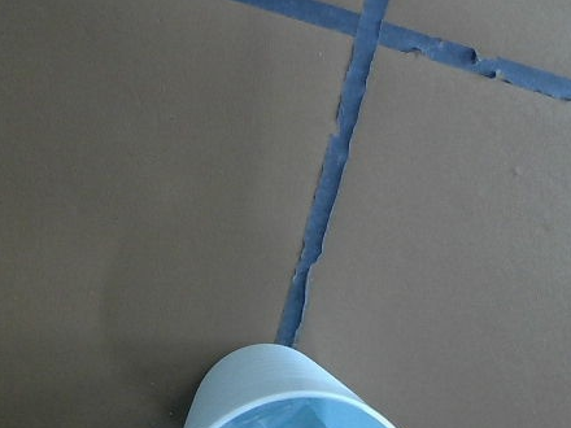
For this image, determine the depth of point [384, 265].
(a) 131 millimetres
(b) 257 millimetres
b
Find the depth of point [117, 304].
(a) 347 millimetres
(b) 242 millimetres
b
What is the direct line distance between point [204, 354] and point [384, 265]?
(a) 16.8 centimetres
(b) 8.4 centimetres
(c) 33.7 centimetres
b
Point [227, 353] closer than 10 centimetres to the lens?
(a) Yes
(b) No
b
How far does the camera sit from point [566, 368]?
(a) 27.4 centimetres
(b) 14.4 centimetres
a
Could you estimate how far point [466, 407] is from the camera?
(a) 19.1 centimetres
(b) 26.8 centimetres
b
